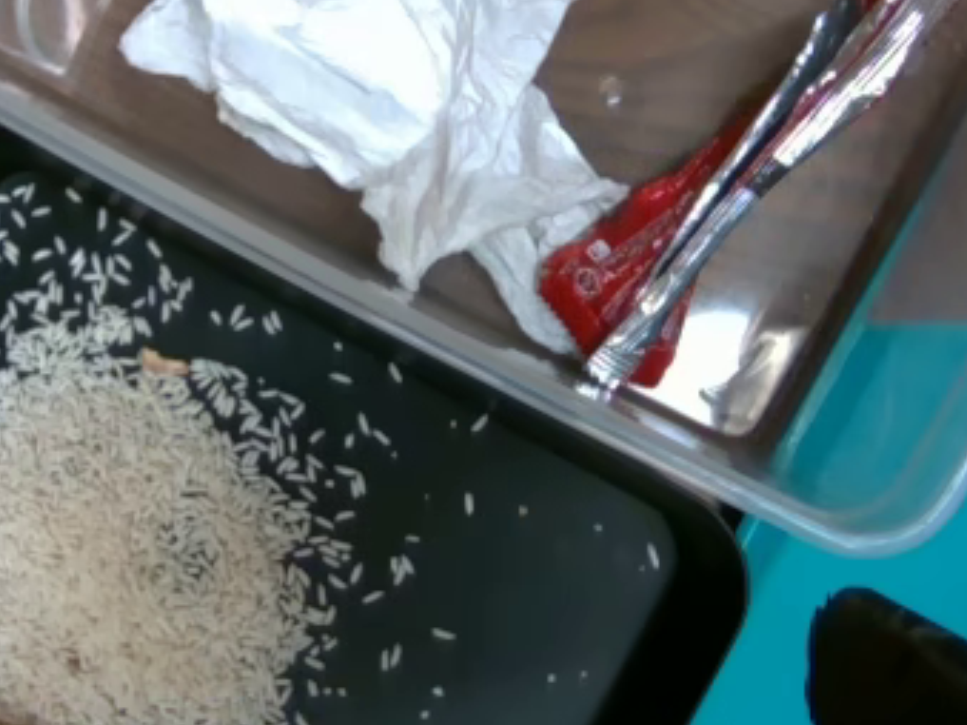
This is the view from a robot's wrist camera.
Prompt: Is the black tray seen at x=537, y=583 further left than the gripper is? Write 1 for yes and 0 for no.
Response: 0

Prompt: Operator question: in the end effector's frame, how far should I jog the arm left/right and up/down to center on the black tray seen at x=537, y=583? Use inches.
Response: 2 right; 5 down

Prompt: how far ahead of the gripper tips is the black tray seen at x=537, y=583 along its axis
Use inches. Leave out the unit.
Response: 6

